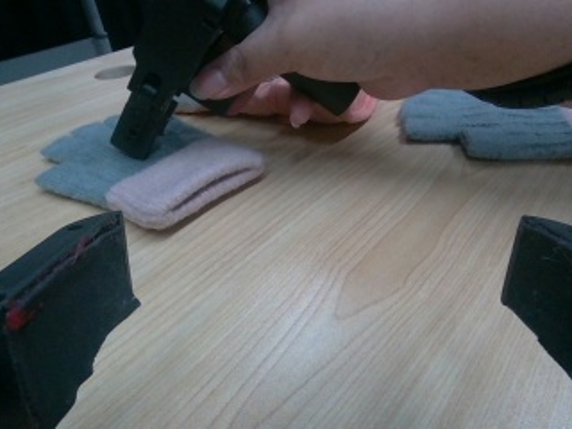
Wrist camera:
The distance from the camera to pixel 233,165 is 22cm.
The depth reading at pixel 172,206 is 20cm.
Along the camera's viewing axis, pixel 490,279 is 17cm out.
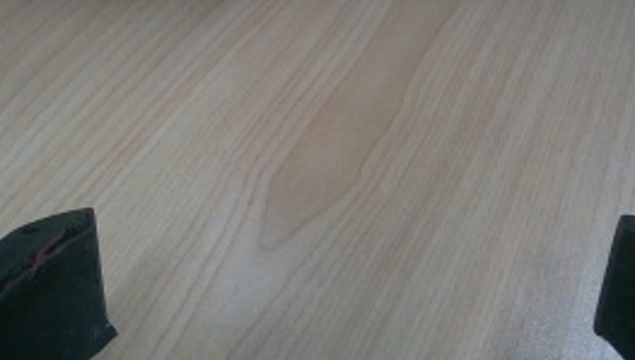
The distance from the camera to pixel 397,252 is 13cm.
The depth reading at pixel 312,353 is 12cm.
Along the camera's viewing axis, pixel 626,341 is 8cm out.
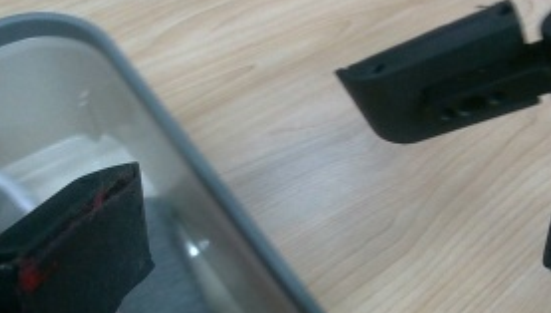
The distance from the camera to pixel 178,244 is 25cm.
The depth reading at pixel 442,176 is 29cm.
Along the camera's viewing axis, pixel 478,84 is 9cm out.
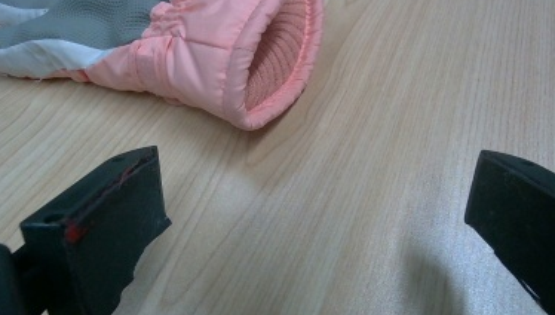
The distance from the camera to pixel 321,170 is 13cm.
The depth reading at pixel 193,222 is 12cm.
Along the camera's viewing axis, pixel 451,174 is 12cm out.
